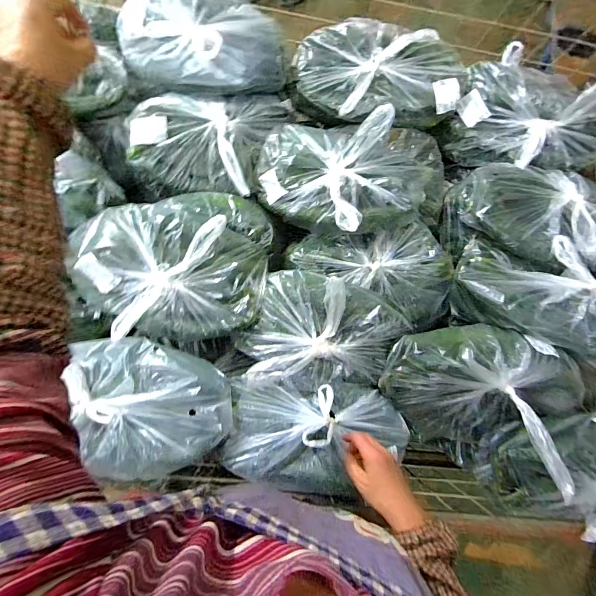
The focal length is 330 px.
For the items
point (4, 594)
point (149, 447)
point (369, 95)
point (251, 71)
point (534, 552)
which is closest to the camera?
point (4, 594)

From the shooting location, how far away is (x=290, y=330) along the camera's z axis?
1.949ft

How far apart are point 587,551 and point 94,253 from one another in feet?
6.177

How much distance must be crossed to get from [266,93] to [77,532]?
0.813 m

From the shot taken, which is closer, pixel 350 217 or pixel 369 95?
pixel 350 217

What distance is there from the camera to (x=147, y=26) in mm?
674

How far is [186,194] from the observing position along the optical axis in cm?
69.2

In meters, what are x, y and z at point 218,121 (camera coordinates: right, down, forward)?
(-0.164, -0.362, 0.682)

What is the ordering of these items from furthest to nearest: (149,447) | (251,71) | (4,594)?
(251,71), (149,447), (4,594)

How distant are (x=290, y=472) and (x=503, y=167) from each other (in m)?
0.714

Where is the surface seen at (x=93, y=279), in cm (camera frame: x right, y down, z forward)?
(-37.1, -3.3, 60.1)

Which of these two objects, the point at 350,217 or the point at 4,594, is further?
the point at 350,217

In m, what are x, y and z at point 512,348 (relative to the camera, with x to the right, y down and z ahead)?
(0.364, 0.085, 0.563)

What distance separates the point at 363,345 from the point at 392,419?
14.2cm

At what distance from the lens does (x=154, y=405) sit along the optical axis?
0.532 m

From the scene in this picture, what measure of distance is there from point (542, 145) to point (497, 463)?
642mm

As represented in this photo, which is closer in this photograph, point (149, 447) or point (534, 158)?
point (149, 447)

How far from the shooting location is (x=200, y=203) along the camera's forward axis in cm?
67.9

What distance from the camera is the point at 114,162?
841mm

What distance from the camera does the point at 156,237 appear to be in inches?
23.21

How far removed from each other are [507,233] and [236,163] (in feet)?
1.836

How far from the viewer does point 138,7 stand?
67.1cm

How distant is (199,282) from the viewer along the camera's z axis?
0.591 m
